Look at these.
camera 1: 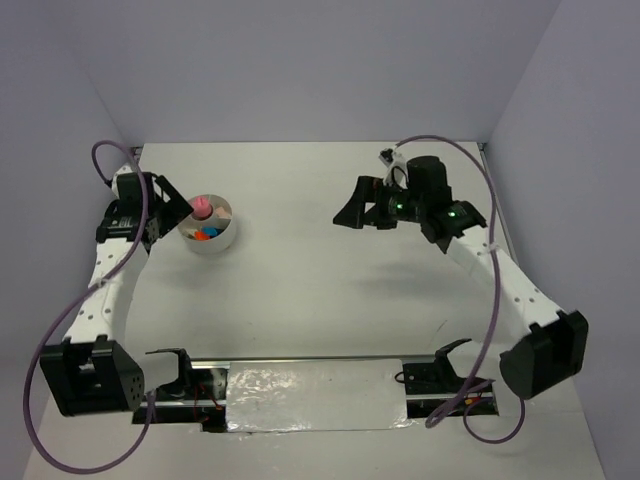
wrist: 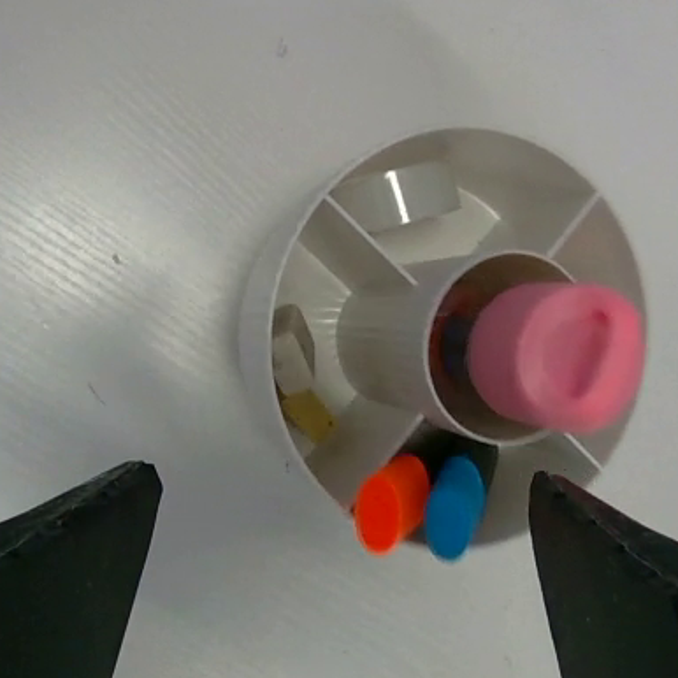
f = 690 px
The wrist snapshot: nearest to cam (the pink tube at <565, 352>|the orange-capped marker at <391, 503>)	The pink tube.
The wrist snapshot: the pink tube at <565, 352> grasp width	5.0 cm.
